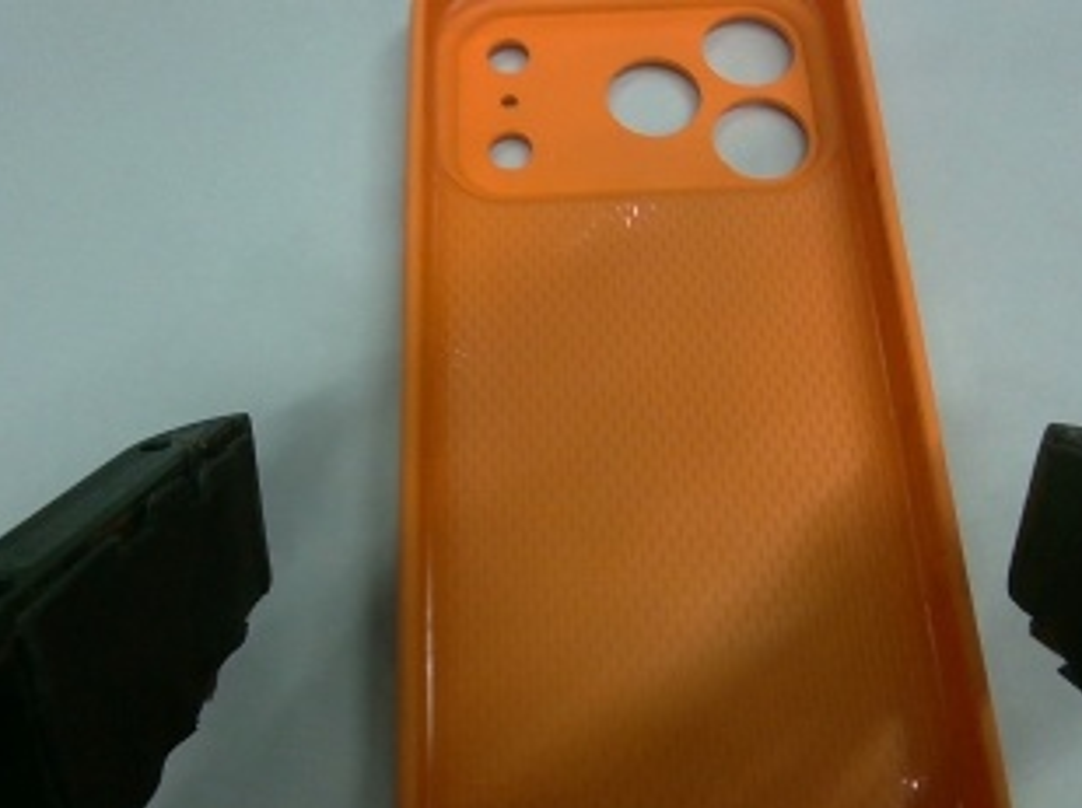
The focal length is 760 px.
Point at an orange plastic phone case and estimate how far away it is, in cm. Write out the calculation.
Pixel: (695, 673)
Edge pixels: (407, 419), (933, 419)
Span in the image = 933 - 407 = 526 px
True span ≈ 7.8 cm
Distance from the camera = focal length × true span / span in the image = 760 × 7.8 / 526 = 11.3 cm
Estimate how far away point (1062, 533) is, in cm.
7.8
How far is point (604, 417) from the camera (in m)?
0.117
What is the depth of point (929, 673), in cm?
10.5
